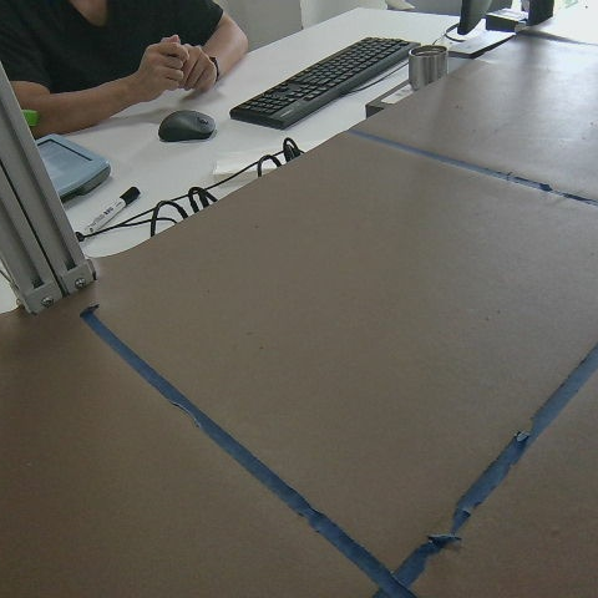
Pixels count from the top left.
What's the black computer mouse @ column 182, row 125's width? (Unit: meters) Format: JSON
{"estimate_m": 0.055}
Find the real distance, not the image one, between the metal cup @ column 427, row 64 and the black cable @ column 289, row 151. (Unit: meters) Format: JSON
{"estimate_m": 0.269}
